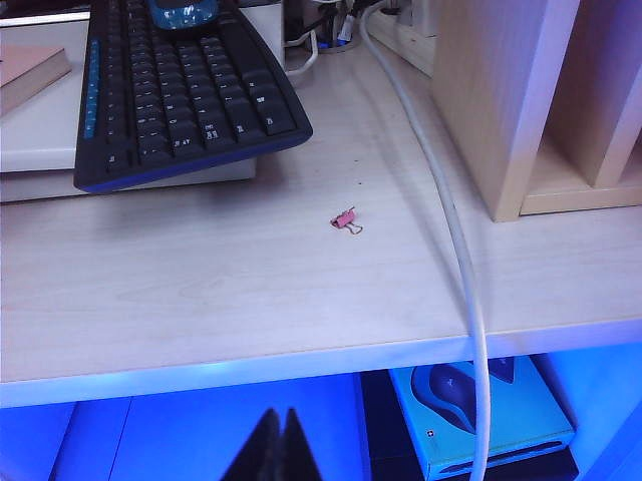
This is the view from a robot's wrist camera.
* **gripper advance to level with the book near column 30, row 69 (cm):** 34
* **left or right the book near column 30, row 69:** left
